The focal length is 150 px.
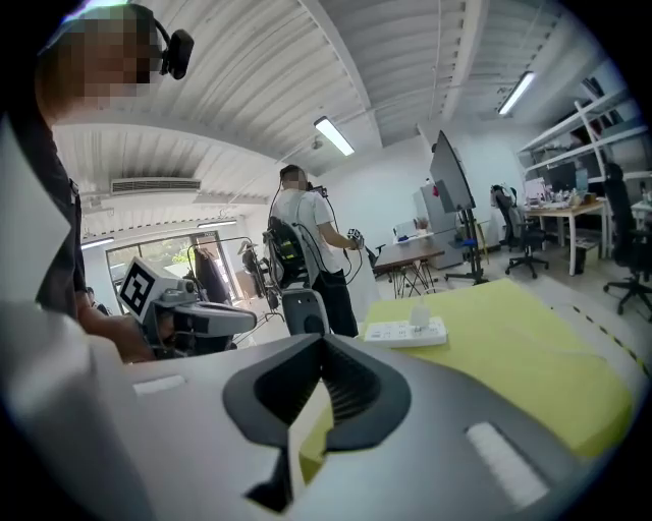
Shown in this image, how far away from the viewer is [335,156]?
10.432 feet

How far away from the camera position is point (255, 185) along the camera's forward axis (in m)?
3.36

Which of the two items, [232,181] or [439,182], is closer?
[439,182]

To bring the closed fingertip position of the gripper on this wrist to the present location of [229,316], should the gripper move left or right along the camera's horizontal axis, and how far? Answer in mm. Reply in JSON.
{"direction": "left", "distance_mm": 113}

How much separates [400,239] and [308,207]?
1.75m

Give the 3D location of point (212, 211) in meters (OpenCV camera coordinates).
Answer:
(-3.232, -1.381, 3.725)

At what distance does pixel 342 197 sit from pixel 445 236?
7.637 ft

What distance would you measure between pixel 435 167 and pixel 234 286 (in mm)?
5965

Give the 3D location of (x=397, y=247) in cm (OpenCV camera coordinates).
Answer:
(91.9, -14.8, 185.2)

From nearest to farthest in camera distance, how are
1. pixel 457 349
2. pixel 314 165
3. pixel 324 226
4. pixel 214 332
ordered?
pixel 214 332, pixel 457 349, pixel 324 226, pixel 314 165

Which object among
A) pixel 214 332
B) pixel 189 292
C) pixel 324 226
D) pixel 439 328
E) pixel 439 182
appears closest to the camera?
pixel 214 332

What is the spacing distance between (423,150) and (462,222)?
5.517ft

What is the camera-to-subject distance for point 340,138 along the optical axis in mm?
1950

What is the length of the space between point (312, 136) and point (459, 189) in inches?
86.97

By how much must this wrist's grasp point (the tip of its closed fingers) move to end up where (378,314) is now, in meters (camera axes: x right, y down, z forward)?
(0.219, 0.170, 0.473)

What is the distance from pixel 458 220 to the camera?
217.0 centimetres

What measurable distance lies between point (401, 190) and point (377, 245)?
4.267ft

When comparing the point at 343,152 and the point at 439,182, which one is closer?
the point at 439,182

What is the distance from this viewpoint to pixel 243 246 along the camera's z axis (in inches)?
97.55

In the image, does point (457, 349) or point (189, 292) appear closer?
point (189, 292)

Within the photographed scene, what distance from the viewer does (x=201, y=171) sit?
6.662 ft

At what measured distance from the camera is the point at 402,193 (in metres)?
2.88

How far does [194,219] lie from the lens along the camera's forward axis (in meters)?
3.66

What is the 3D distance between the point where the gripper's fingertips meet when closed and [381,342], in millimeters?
368

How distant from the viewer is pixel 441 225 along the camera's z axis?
2226mm

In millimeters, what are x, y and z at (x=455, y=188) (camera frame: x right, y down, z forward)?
(1246, -677, 1138)

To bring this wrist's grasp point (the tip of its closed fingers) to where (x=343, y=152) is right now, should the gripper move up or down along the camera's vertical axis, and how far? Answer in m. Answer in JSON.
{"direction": "up", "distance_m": 1.909}
